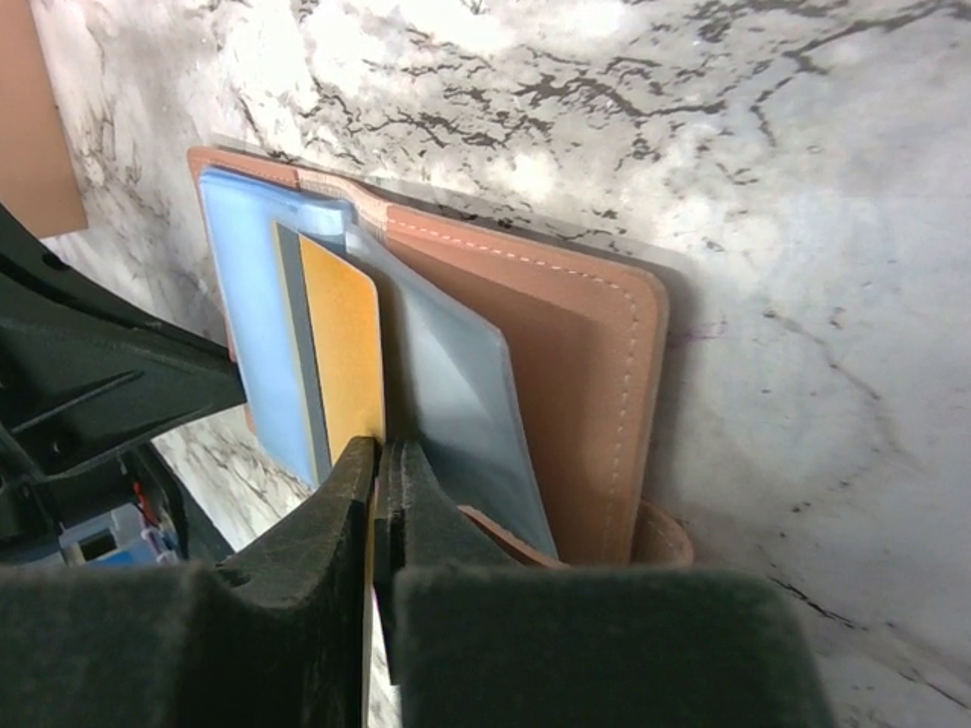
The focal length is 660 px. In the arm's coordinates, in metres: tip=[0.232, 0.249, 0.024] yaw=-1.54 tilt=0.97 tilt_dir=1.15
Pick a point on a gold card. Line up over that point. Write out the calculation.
Gold card: pixel (343, 342)
Spot straight below the gripper: (431, 428)
Gap right in the picture ≈ -0.021 m
Gap up in the picture ≈ 0.019 m
Picture right, in the arm's axes = (cos(yaw), sin(yaw)) = (cos(-1.54), sin(-1.54)) = (0.031, -1.000)
Picture up, in the arm's axes = (-sin(yaw), cos(yaw)) = (1.000, 0.031)
Move = gap right · picture right + gap up · picture up = -0.021 · (0.031, -1.000) + 0.019 · (1.000, 0.031) = (0.018, 0.022) m
Goal = tip + move = (0.232, 0.249) + (0.018, 0.022) = (0.250, 0.271) m
Distance to move = √(0.018² + 0.022²) = 0.028 m
Lined up to begin with (within 0.02 m)? 0.028 ≥ 0.02, so no
